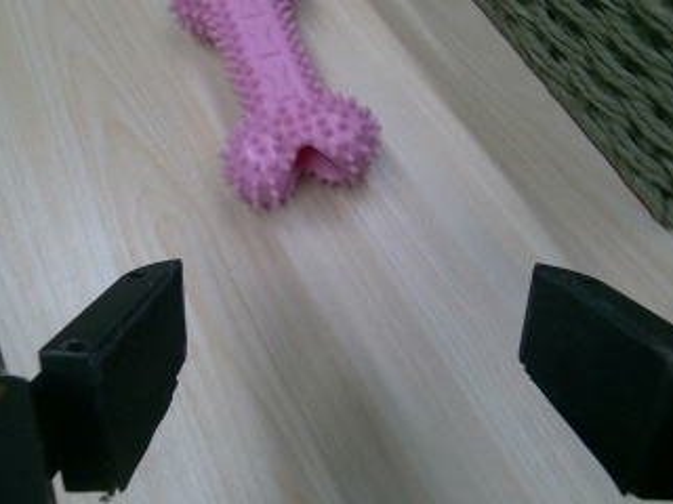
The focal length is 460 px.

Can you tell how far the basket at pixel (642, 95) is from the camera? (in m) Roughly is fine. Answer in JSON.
{"answer_m": 0.17}
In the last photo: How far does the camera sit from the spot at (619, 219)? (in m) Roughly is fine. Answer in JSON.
{"answer_m": 0.18}
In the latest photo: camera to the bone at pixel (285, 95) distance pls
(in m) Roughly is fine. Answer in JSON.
{"answer_m": 0.16}
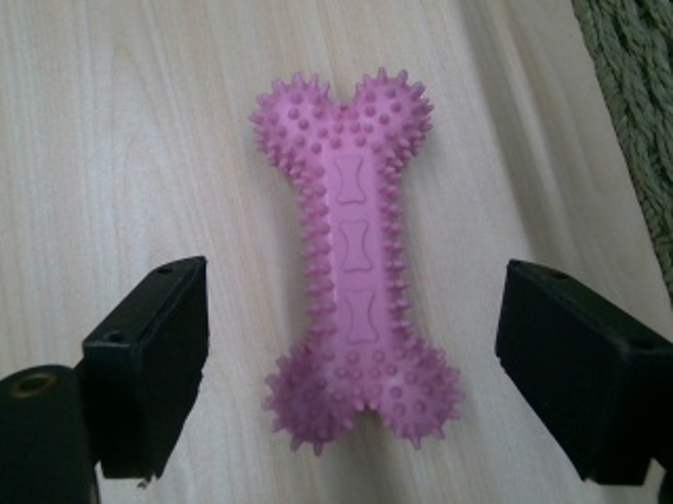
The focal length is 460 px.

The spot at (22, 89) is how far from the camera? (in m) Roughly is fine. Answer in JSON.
{"answer_m": 0.17}
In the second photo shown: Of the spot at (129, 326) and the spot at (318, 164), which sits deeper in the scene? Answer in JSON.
{"answer": "spot at (318, 164)"}
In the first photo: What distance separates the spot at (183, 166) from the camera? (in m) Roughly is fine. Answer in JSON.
{"answer_m": 0.18}
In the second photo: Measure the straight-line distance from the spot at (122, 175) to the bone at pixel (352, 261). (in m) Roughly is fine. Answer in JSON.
{"answer_m": 0.09}
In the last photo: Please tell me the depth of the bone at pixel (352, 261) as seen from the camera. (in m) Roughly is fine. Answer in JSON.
{"answer_m": 0.14}
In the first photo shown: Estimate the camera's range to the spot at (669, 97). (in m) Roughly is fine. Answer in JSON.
{"answer_m": 0.16}
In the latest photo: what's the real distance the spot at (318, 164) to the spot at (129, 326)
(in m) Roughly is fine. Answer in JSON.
{"answer_m": 0.09}
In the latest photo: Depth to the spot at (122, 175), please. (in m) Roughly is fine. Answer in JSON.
{"answer_m": 0.16}
